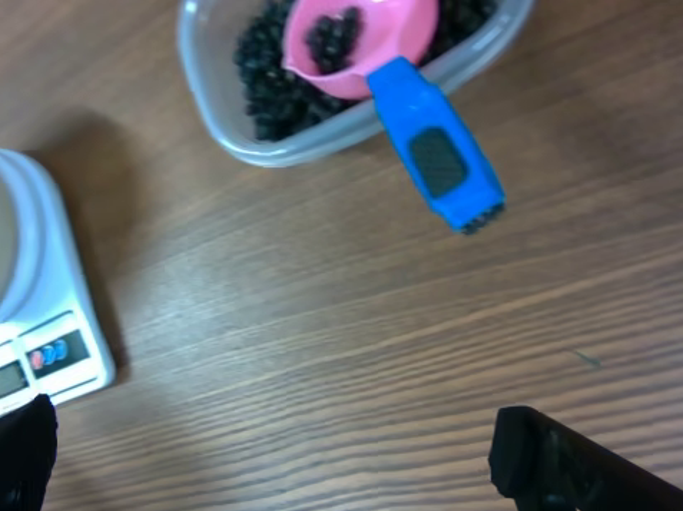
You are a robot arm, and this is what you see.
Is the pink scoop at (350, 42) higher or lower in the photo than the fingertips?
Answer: higher
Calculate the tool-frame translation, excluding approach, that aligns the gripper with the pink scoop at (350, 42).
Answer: 0.036 m to the right / 0.073 m up
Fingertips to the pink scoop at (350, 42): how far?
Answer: 0.219 m
